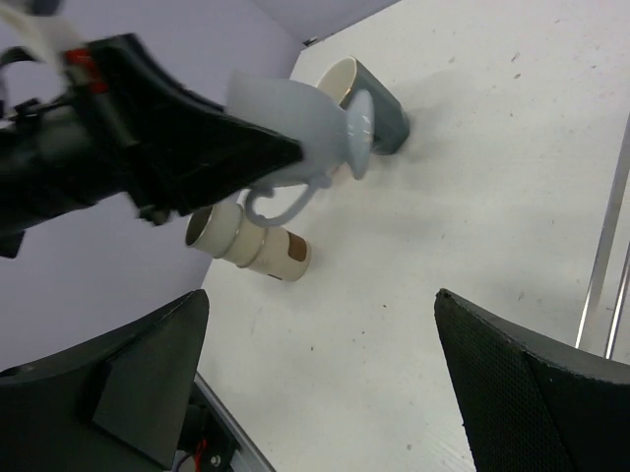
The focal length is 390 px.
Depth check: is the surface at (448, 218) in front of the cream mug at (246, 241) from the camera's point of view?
Yes.

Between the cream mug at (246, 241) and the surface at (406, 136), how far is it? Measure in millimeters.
239

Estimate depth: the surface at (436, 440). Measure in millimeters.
319

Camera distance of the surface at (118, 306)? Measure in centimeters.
76.4

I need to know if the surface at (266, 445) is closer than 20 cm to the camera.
No.

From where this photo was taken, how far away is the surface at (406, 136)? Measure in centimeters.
48.3

